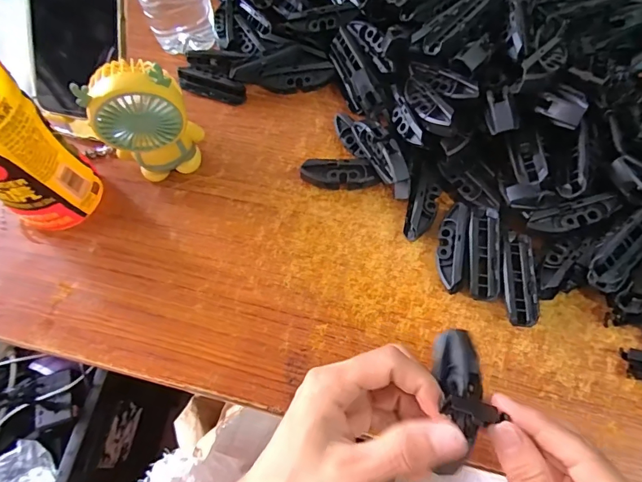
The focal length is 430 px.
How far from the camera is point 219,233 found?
0.362 metres

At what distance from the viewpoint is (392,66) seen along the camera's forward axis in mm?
380

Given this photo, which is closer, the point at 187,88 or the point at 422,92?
the point at 422,92

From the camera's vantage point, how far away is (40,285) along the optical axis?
1.139 feet

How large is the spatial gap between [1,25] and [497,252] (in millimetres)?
606

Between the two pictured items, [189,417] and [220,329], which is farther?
[189,417]

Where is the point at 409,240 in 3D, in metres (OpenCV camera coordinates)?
(0.072, 0.000, 0.349)

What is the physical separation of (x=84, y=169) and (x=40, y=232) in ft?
0.223

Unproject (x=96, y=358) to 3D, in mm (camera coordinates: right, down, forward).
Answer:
(-167, 87, 320)

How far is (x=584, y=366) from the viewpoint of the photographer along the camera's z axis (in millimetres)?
303

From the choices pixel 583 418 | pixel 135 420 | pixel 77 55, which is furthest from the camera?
pixel 135 420

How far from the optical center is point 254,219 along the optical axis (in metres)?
0.366

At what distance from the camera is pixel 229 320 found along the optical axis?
32.9cm

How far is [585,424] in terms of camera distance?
287 mm

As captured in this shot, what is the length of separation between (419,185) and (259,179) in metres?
0.139

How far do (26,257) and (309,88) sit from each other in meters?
0.292

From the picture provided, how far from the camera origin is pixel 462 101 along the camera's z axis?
0.339 meters

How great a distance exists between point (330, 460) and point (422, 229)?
0.196 m

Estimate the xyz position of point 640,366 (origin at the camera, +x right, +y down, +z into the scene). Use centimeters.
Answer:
(21.5, 8.5, 29.2)

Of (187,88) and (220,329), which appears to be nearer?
(220,329)

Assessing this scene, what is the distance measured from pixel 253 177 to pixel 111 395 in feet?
1.404

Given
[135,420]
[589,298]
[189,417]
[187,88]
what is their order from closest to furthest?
[589,298], [187,88], [189,417], [135,420]

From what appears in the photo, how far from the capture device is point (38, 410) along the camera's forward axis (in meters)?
0.562
